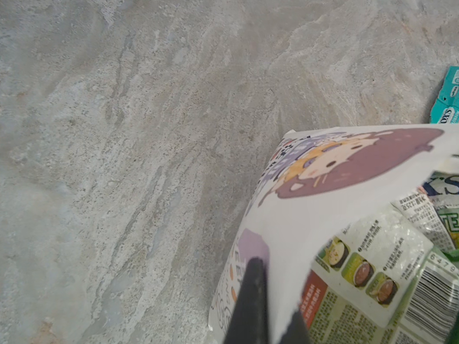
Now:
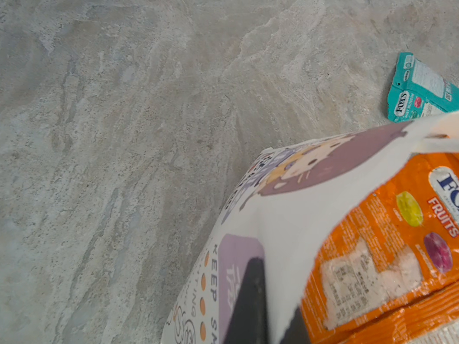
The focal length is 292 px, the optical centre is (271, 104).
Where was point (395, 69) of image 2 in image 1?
[443, 83]
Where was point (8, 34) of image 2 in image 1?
[73, 2]
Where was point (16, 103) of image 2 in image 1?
[76, 71]
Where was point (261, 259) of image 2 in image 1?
on the gripper
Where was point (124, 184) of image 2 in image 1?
[168, 163]
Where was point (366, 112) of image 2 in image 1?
[407, 124]
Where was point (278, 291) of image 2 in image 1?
on the gripper
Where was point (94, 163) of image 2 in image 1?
[142, 139]
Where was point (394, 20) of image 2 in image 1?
[446, 31]
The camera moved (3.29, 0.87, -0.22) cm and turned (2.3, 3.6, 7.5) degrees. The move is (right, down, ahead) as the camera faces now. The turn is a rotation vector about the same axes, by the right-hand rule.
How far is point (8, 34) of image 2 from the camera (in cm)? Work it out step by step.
Match in image 1: (73, 2)
Lens distortion: small, but non-square pixels can throw off triangulation
Depth ≈ 30.9 cm
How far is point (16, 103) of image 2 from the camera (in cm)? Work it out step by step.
Match in image 1: (76, 71)
Lens distortion: small
Corrected for the turn = (76, 71) rotated by (-2.3, -3.6, -7.5) degrees = (47, 110)
Disparity in x = 47 - 16 = 31 px
Pixels from centre = 47 - 271 = -224 px
Depth = (focal length * move right - pixels from centre * move ahead) / disparity = (292 * 3.29 - (-224) * (-0.22)) / 31 = (960.68 - 49.28) / 31 = 911.4 / 31 = 29.4 cm
